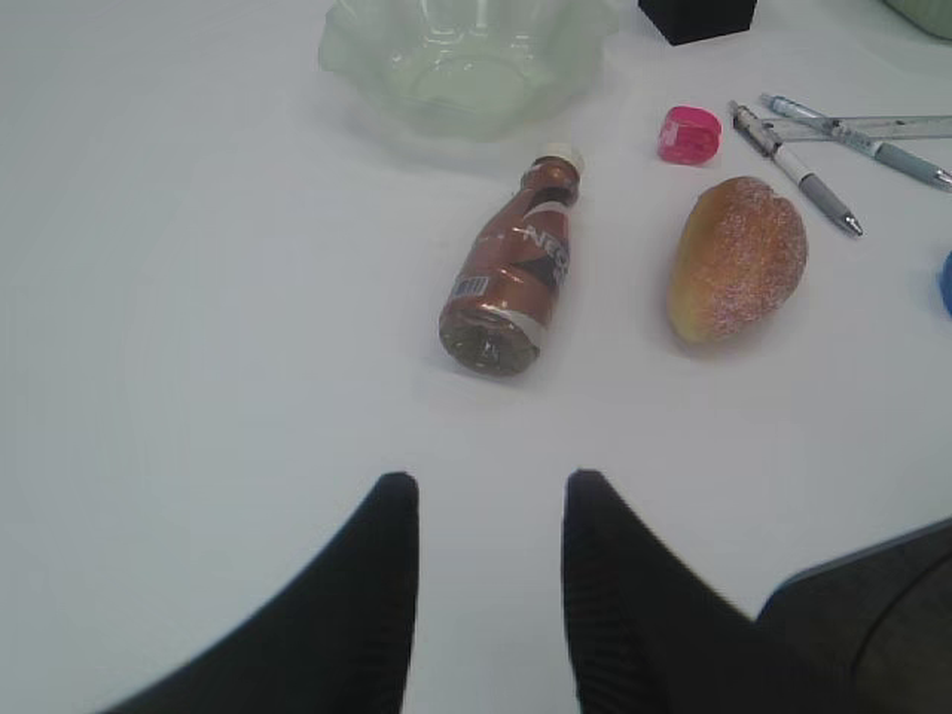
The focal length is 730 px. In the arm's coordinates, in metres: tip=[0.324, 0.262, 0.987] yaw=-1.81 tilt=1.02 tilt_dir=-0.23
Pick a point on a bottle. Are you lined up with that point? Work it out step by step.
Bottle: at (513, 277)
Spot straight below the gripper: below the image
Error right in the image ≈ 0.012 m
Error up in the image ≈ 0.213 m
Image right, in the arm's axes = (cos(yaw), sin(yaw)) = (cos(-1.81), sin(-1.81)) = (-0.237, -0.972)
Image up, in the arm's axes = (-sin(yaw), cos(yaw)) = (0.972, -0.237)
Move = error right × image right + error up × image up = 0.012 × (-0.237, -0.972) + 0.213 × (0.972, -0.237) = (0.204, -0.062) m
New position = tip + move = (0.324, 0.262) + (0.204, -0.062) = (0.528, 0.200) m
Length of the move = √(0.204² + (-0.062)²) = 0.213 m
Lined up (within 0.02 m)? 0.213 ≥ 0.02, so no
